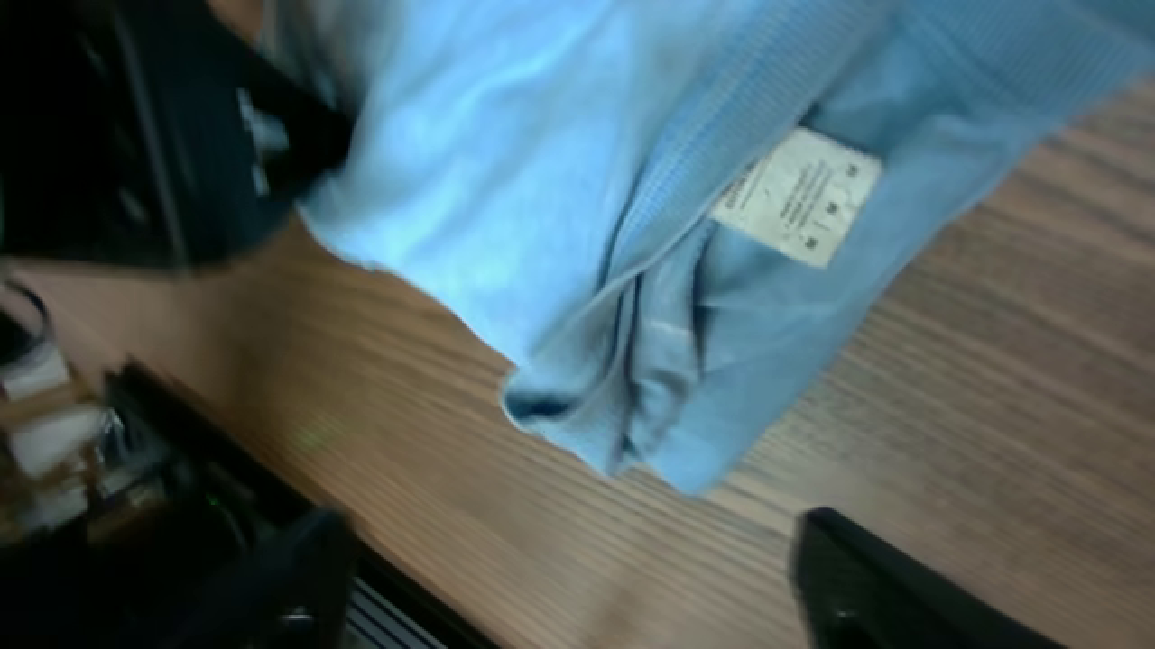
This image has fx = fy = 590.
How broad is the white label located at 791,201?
2.6 cm.

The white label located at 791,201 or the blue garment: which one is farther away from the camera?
The blue garment.

